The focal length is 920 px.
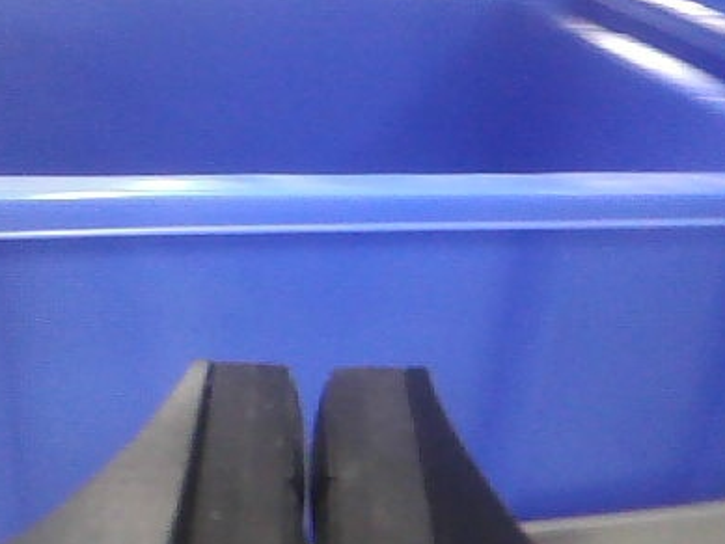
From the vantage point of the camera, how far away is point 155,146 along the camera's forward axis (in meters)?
0.601

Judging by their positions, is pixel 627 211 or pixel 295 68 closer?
pixel 627 211

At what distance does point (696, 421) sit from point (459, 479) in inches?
13.67

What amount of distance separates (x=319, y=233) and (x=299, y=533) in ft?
0.762

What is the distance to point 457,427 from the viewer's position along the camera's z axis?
381 millimetres

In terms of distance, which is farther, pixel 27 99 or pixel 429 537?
pixel 27 99

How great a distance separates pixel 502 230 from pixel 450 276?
0.083ft

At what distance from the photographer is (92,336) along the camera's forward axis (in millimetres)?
313

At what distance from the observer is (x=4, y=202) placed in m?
0.272

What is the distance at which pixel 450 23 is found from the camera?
631mm

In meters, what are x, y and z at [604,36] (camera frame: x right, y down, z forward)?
(0.146, -0.143, 0.565)

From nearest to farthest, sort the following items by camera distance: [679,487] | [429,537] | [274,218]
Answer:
[429,537] → [274,218] → [679,487]

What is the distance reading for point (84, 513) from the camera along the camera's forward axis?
8.4 centimetres

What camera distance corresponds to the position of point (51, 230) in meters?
0.283

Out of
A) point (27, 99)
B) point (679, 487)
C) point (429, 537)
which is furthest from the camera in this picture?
point (27, 99)

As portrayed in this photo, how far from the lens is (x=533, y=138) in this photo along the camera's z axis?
62.1 cm

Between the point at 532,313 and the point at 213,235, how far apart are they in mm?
131

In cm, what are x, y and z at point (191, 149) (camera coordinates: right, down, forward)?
(-11.5, -8.2, 60.9)

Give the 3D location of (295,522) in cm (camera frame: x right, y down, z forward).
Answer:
(-0.6, 2.4, 8.9)

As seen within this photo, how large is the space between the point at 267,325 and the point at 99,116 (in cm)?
31.0

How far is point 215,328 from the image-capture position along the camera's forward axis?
32.5 centimetres

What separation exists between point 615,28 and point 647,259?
12.93 inches

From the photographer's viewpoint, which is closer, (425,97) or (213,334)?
(213,334)
